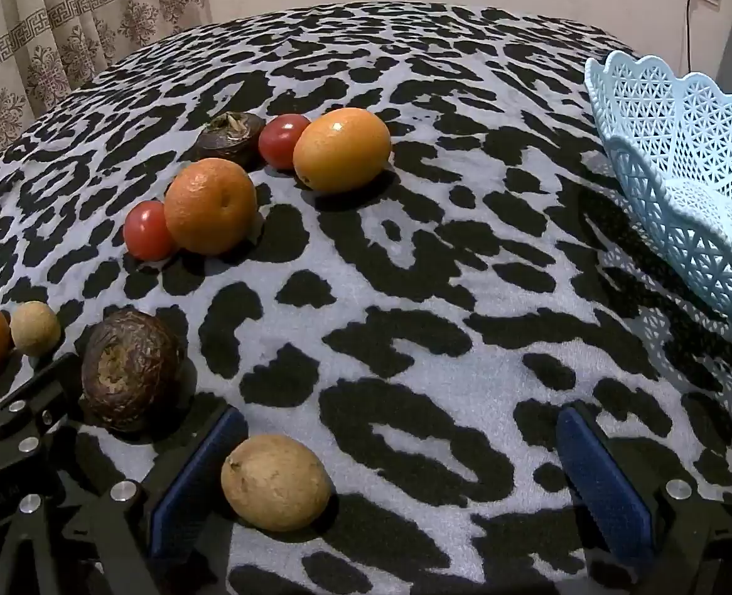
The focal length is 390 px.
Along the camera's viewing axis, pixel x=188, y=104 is 9.7 inches out.
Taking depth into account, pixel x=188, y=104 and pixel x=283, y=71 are 3.0 inches apart.
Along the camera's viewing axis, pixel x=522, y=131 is 7.5 inches out.
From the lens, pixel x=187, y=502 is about 2.9 inches away.
